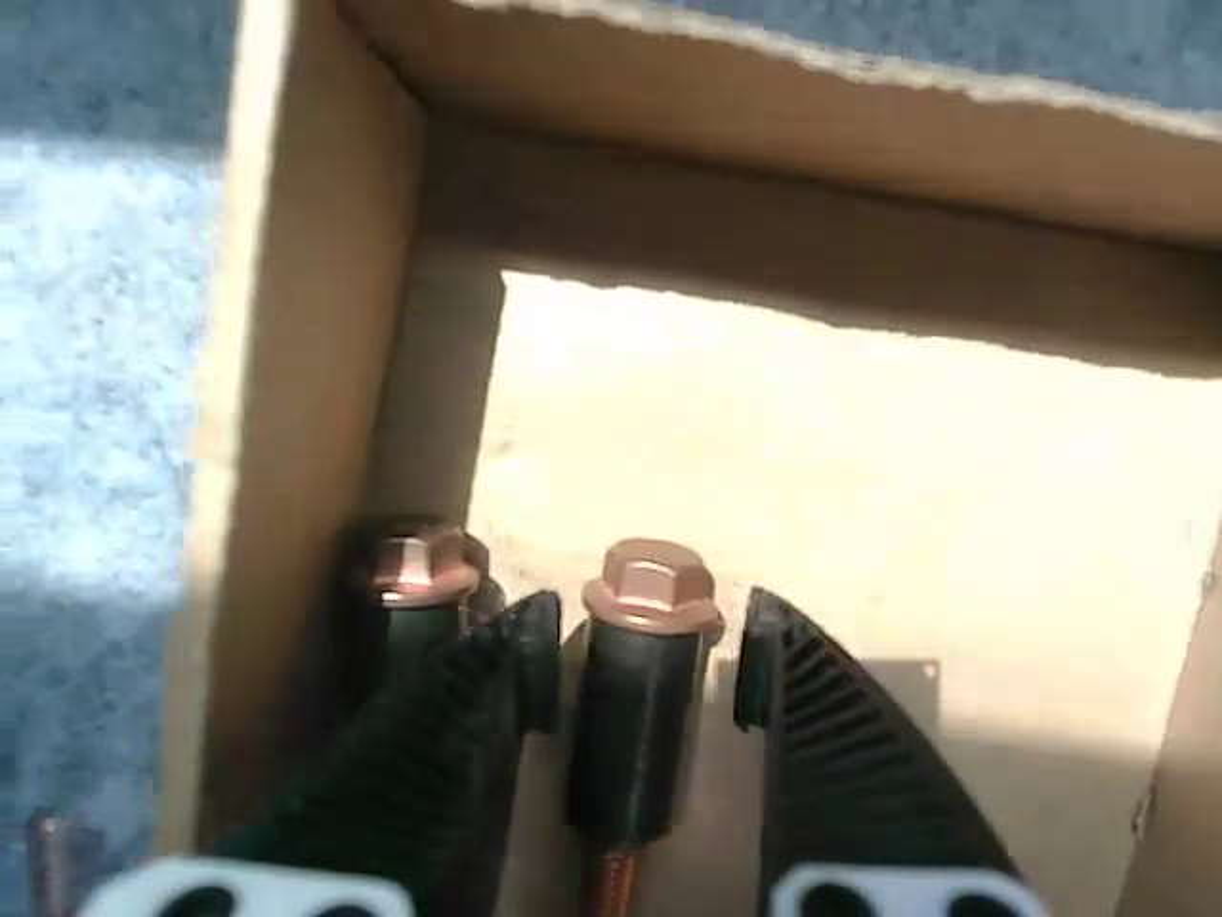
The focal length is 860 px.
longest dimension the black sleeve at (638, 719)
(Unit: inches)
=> 1.2 in.
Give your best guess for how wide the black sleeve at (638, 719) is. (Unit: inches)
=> 0.6 in.
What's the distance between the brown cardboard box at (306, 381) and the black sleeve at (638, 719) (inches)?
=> 2.4 in.
